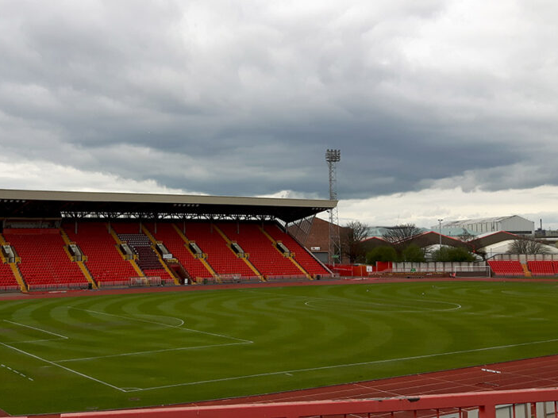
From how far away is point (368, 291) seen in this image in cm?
5480

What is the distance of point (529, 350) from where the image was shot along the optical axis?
23.7 meters

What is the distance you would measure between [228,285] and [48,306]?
86.0ft

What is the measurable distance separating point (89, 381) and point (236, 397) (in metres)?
5.15

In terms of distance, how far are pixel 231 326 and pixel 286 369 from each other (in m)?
10.9

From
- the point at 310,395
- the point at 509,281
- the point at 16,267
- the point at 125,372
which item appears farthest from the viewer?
the point at 509,281

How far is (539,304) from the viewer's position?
4157cm

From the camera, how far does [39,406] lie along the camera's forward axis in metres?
15.0

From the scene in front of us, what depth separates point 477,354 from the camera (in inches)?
895

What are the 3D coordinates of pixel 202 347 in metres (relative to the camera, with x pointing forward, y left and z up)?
(24.18, 3.21, -5.81)

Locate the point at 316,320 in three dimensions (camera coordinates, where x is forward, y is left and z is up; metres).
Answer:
(32.55, -2.07, -6.27)

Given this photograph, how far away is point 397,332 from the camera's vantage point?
2821cm

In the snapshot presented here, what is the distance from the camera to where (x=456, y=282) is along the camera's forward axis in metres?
68.9

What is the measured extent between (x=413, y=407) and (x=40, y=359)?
1924 centimetres

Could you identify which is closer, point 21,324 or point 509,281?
point 21,324

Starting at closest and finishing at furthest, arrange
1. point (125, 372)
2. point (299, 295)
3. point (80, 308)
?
point (125, 372) < point (80, 308) < point (299, 295)

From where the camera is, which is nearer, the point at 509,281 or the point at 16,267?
the point at 16,267

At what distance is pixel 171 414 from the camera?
15.6 feet

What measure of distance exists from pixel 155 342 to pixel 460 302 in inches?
1032

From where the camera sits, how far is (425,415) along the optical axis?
8.44 meters

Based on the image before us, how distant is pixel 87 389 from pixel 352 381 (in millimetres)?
8028

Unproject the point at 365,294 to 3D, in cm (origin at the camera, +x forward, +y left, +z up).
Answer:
(5097, -750, -748)

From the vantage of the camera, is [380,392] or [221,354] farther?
[221,354]
